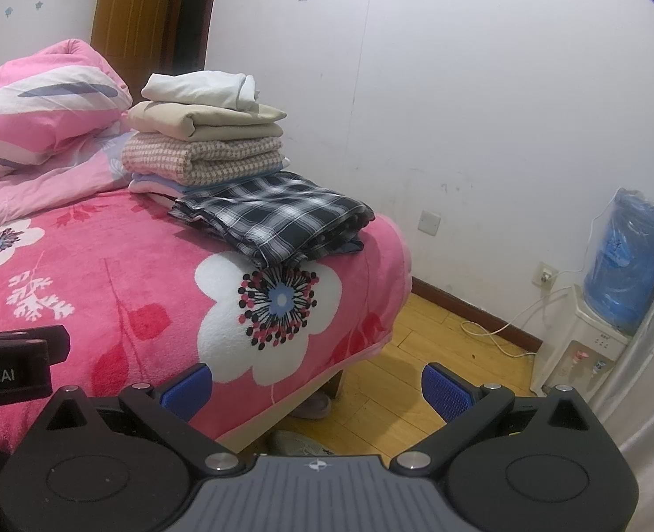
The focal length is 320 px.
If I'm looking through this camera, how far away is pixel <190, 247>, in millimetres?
421 mm.
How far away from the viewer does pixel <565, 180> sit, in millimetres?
860 mm.
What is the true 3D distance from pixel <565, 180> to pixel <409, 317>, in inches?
30 in.
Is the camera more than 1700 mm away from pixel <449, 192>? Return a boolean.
False
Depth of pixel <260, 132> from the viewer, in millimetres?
526 mm.
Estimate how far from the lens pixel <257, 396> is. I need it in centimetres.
39 cm.
